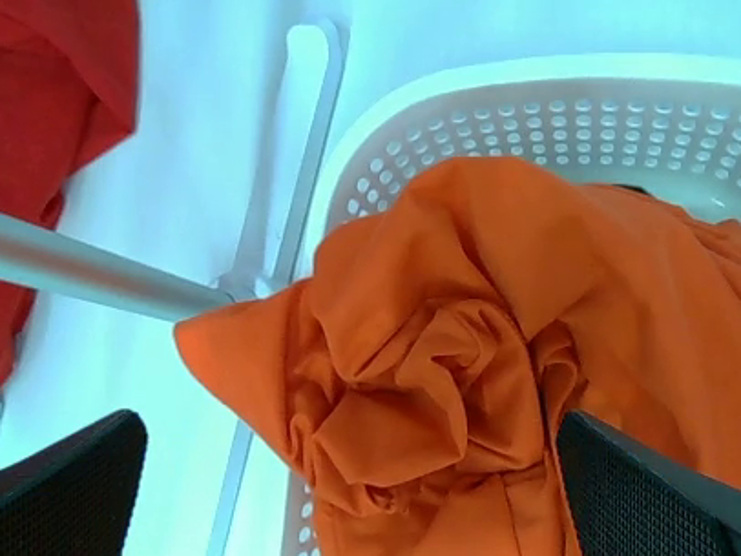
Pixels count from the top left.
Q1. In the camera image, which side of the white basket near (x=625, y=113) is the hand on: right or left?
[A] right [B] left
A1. [B]

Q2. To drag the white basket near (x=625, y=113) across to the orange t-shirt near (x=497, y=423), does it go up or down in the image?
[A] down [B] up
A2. [A]

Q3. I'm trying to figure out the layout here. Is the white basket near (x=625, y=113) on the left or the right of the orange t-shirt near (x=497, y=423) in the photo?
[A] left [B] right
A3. [B]

